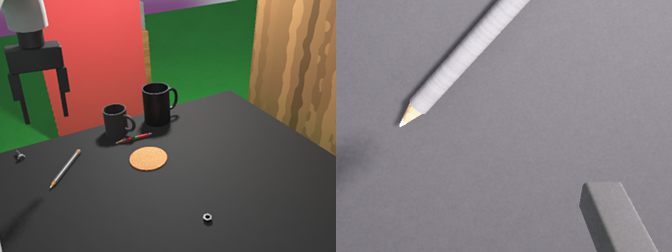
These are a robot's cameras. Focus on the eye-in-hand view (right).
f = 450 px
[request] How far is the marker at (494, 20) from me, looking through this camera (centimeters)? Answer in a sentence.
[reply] From where the picture was taken, the marker at (494, 20) is about 23.4 cm away.
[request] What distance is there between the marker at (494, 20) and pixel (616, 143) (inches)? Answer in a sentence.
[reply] The distance from the marker at (494, 20) to pixel (616, 143) is 4.6 in.
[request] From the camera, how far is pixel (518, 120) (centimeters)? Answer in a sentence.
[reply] Measured from the camera, pixel (518, 120) is 28.3 cm away.
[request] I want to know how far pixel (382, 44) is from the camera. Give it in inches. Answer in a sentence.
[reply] Relative to the camera, pixel (382, 44) sits at a depth of 9.8 in.
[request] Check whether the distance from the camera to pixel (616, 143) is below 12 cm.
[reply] no
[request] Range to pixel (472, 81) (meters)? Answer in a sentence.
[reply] The range from the camera to pixel (472, 81) is 0.266 m.
